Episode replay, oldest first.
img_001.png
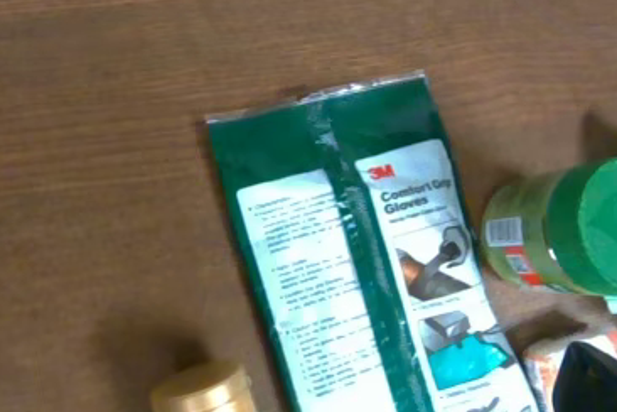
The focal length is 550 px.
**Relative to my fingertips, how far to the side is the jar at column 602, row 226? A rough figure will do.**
The sideways correction needed to align the end effector with the jar at column 602, row 226 is 16cm to the right.

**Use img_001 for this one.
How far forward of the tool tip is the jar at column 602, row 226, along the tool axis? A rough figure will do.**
In the gripper's forward direction, the gap from the tips to the jar at column 602, row 226 measures 15cm.

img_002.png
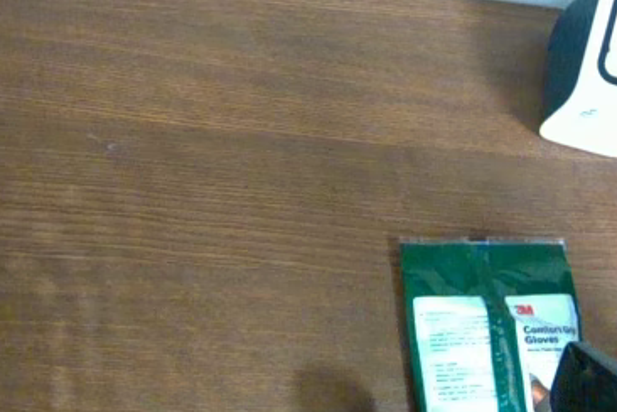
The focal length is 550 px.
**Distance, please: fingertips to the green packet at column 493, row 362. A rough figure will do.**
The Euclidean distance from the gripper fingertips to the green packet at column 493, row 362 is 35cm.

